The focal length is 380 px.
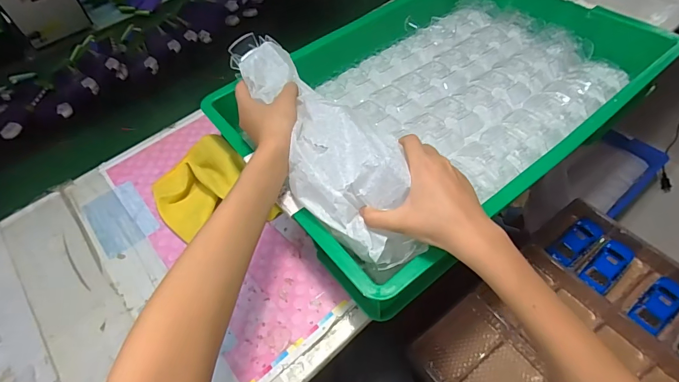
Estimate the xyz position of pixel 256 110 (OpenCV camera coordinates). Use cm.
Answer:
(-8.9, -8.6, 41.3)

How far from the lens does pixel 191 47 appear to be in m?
0.725

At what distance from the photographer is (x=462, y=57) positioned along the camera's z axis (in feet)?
1.965

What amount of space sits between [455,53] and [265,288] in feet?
1.505

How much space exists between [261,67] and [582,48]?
48.1 cm

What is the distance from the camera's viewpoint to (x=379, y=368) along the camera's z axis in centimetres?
58.5

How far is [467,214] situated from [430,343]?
430 millimetres

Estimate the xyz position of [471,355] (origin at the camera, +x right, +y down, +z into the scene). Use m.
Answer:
(0.220, 0.273, 0.637)

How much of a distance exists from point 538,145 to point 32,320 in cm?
62.5

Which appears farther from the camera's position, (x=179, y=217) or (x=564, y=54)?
(x=564, y=54)

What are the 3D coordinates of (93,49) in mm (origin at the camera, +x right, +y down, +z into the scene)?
(-461, -264, 719)

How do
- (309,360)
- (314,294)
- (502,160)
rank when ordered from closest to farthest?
(309,360), (314,294), (502,160)

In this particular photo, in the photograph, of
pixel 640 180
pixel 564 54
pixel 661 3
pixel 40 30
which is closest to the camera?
pixel 564 54

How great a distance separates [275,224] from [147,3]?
29.15 inches

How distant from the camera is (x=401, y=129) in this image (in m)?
0.528

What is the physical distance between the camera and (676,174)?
128.5cm

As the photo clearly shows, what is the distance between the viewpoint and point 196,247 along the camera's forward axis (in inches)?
11.31

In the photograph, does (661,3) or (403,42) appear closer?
(403,42)

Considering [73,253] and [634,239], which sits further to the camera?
[634,239]

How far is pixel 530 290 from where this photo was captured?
30.2 cm

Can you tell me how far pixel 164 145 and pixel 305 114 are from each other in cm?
28.3

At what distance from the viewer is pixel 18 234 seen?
0.511m

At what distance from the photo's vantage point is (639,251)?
2.275ft
